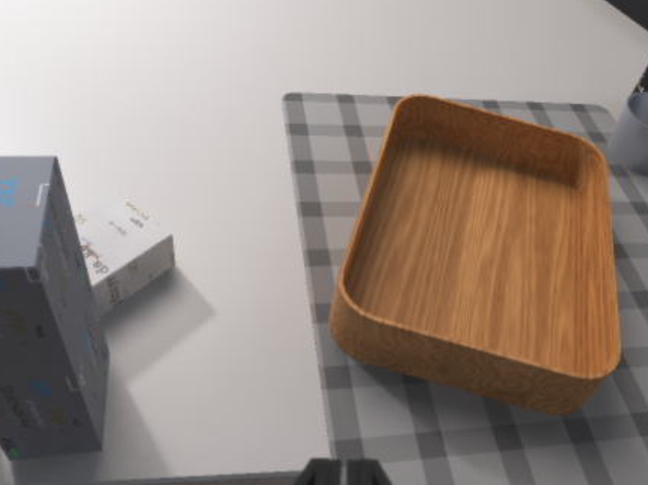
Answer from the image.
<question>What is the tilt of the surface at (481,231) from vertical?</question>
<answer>90 degrees</answer>
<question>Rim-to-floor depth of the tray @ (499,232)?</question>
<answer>4.3 cm</answer>
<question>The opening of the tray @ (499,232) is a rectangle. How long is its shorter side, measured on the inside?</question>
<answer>17.2 cm</answer>
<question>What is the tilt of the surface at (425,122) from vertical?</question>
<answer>0 degrees</answer>
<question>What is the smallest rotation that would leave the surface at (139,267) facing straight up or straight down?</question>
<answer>89 degrees</answer>
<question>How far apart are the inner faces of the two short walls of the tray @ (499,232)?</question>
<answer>23.6 cm</answer>
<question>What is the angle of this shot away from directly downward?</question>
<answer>43 degrees</answer>
